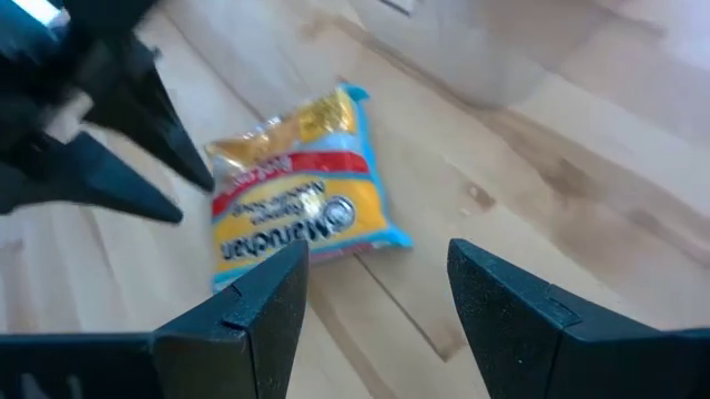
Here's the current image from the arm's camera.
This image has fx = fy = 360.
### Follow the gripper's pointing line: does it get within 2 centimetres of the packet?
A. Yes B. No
B.

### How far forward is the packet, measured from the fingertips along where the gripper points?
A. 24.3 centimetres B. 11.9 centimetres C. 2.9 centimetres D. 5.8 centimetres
B.

